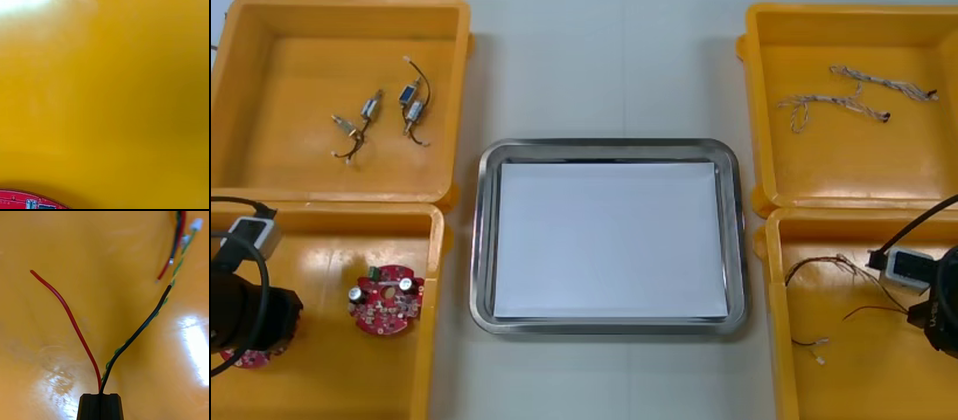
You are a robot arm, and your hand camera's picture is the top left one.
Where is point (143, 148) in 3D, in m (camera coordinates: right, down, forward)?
(0.015, 0.017, 0.117)

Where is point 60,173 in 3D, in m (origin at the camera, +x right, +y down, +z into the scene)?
(-0.017, 0.027, 0.118)

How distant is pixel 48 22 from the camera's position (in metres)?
0.10

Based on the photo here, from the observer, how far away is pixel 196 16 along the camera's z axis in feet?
0.35

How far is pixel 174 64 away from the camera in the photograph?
11.0cm

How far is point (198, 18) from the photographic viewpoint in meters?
0.11

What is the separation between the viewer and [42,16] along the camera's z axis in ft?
0.34

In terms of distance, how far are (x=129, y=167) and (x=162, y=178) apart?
14 mm

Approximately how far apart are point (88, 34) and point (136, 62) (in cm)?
1.9

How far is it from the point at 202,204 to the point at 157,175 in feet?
0.08

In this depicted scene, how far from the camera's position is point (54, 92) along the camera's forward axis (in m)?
0.11

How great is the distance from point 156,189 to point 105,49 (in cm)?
5.8

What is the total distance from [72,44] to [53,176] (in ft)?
0.17

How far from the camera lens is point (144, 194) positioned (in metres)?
0.12

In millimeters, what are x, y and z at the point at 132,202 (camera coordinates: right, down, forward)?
(12, 40, 122)

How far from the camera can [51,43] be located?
0.11 meters

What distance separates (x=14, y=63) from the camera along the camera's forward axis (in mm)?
107

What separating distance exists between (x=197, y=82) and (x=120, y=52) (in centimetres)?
2.9
